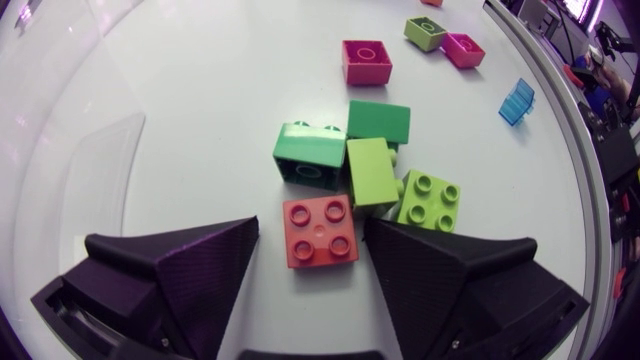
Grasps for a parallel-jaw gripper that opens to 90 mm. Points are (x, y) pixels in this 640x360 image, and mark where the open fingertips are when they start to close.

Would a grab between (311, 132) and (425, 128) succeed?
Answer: No

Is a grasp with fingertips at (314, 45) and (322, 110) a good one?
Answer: No

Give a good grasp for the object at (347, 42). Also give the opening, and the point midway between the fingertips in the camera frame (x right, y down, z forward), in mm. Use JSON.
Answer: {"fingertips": [[328, 70], [396, 71]], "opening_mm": 54, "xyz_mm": [40, -70, 158]}

